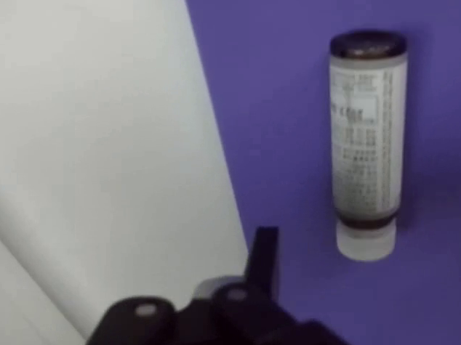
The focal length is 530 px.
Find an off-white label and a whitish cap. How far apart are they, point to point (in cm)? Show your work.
Off-white label: pixel (359, 147), depth: about 17.3 cm
Whitish cap: pixel (366, 243), depth: about 19.4 cm
Gap across the image: about 3.3 cm
Depth gap = 19.4 - 17.3 = 2.1 cm
Distance = sqrt(gap across the image^2 + depth gap^2) = sqrt(3.3^2 + 2.1^2) = 3.9 cm
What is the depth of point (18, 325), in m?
0.240
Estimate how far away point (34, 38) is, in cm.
19.5
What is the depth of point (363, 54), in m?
0.158
